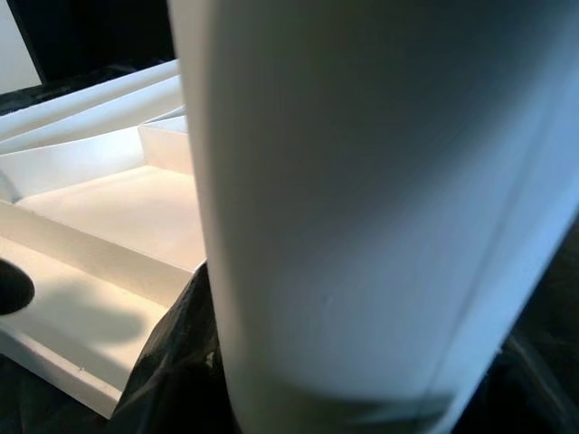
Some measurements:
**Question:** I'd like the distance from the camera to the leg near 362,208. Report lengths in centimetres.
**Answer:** 4.9 cm

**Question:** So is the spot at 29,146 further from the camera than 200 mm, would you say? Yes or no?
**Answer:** yes

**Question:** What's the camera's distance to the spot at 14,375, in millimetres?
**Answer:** 145 mm

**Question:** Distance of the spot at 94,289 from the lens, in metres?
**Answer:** 0.178 m

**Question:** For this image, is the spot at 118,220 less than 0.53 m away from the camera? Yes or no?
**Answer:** yes

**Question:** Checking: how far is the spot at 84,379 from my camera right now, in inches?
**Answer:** 4.8 in

